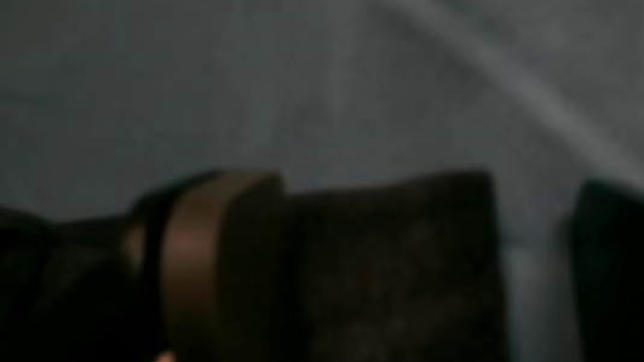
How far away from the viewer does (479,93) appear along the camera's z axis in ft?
0.441

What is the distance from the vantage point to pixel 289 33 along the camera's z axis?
0.177m

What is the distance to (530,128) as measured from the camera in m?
0.125

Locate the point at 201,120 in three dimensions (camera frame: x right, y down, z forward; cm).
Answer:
(-3.3, -1.6, 19.7)

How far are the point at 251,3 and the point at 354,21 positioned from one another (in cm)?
3.9

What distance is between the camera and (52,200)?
9.77 inches

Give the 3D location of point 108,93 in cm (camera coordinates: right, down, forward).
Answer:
(-6.7, -2.7, 23.3)

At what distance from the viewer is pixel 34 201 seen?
25.7cm

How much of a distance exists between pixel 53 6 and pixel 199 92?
9.9 cm

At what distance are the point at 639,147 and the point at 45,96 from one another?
216 millimetres

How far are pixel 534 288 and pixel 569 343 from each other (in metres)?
0.012

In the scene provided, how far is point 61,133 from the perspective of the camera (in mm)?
251

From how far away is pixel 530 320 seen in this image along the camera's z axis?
105 mm

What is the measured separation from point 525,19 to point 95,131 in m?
0.154

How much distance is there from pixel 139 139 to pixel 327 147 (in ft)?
0.254

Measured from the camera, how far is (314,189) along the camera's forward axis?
162 mm

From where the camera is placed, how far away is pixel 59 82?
0.256 metres

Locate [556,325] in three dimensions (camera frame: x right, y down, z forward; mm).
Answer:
(38, 23, 102)
